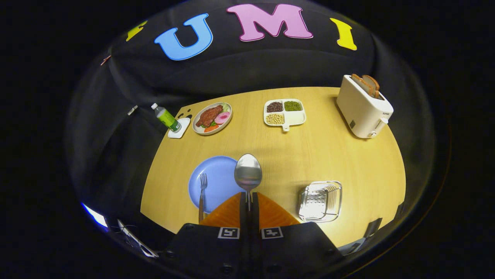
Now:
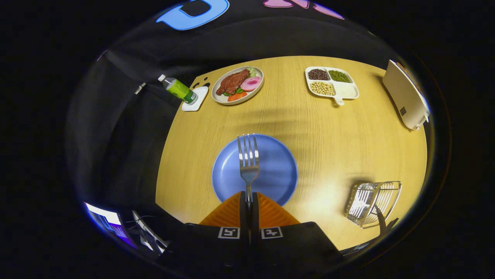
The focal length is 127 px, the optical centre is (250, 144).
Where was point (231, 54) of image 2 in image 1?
[210, 90]
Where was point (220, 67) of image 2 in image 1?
[200, 100]
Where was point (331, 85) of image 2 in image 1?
[283, 115]
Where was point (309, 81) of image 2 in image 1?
[266, 114]
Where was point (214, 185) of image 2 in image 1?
[191, 197]
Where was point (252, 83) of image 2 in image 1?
[223, 117]
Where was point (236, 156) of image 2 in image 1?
[207, 173]
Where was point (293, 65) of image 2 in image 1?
[257, 100]
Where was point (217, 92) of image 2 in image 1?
[197, 124]
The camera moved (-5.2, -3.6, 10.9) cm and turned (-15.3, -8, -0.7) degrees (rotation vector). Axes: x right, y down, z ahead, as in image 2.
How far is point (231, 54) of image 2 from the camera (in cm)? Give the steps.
In image 1: (210, 90)
Lens distortion: too large to triangulate
Depth by eye ≈ 48.5 cm
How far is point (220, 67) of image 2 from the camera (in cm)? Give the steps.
In image 1: (200, 100)
Lens distortion: too large to triangulate
Depth by eye ≈ 58.6 cm
